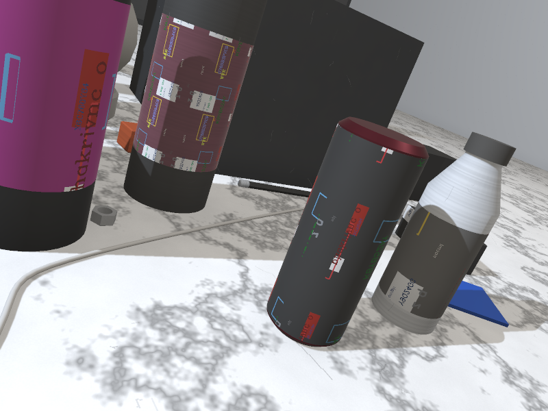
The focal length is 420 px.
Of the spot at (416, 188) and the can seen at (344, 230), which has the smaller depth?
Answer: can seen at (344, 230)
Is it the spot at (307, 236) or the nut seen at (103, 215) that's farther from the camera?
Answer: nut seen at (103, 215)
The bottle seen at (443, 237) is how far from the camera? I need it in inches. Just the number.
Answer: 11.4
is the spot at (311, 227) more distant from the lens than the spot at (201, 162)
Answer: no
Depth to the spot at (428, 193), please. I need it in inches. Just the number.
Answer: 11.9
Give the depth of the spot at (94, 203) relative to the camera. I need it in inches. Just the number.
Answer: 13.2
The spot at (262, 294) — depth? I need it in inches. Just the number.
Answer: 11.6
